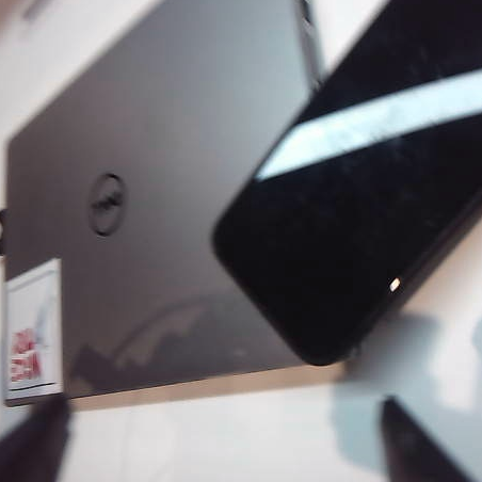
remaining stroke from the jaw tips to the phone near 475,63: 11 centimetres
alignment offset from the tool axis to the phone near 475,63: right 8 centimetres, up 4 centimetres
